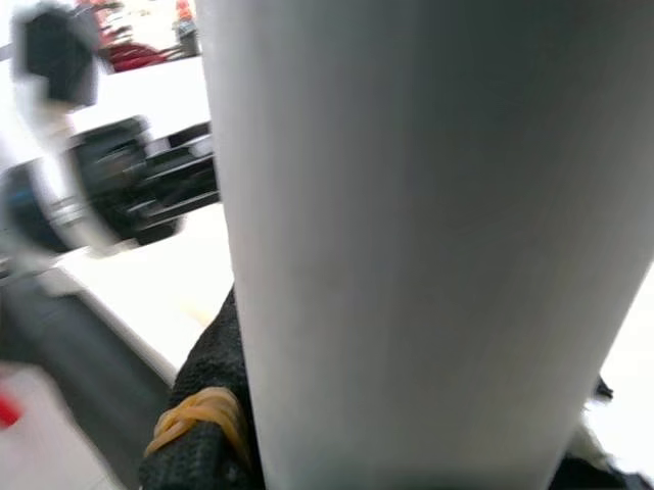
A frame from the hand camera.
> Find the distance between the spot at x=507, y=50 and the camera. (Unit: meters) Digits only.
0.038
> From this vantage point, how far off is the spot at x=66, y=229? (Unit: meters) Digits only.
0.177
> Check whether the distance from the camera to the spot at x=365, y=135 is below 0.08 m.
Yes
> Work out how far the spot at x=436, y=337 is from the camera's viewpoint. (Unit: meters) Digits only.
0.049
